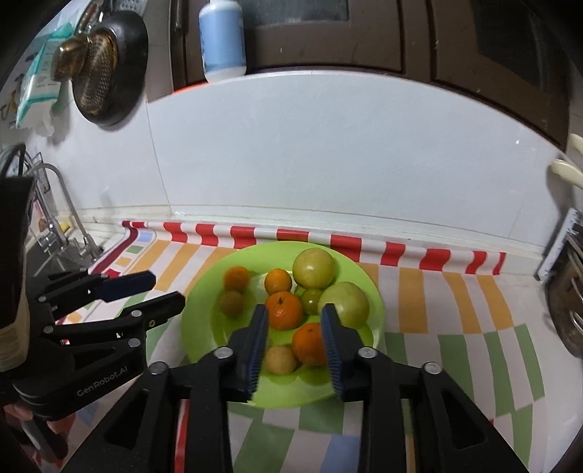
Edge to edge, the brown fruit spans 2.8 centimetres.
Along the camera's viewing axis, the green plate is 21.9 centimetres out.
